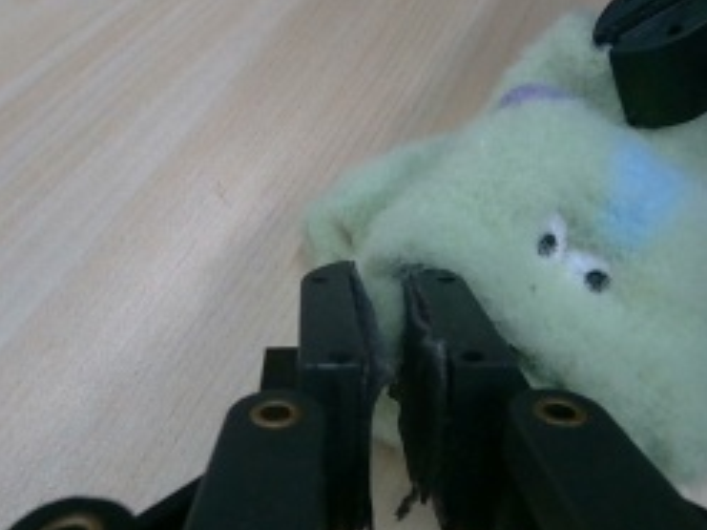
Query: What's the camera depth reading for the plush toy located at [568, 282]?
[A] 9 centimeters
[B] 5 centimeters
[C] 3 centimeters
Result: A
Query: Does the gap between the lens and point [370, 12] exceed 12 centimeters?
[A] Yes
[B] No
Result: A
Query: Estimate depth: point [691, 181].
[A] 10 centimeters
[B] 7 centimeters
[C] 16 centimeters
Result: A
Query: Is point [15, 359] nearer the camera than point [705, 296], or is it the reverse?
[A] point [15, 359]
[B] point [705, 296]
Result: B
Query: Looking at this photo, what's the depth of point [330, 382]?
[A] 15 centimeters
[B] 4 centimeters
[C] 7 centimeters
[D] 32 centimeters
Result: C
